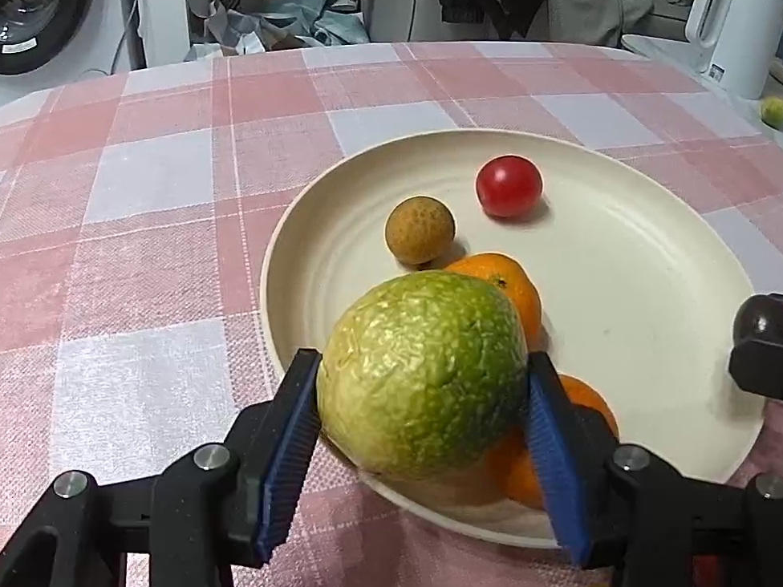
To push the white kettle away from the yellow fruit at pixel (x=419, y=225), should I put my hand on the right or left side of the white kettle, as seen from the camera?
Left
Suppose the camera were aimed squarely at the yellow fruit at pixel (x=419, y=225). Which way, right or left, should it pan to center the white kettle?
Right
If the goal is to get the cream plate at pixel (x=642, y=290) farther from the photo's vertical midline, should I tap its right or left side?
Left
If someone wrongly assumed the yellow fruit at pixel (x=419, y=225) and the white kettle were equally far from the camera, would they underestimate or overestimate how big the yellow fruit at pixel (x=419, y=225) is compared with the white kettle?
Overestimate
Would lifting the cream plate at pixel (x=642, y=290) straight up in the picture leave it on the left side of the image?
No
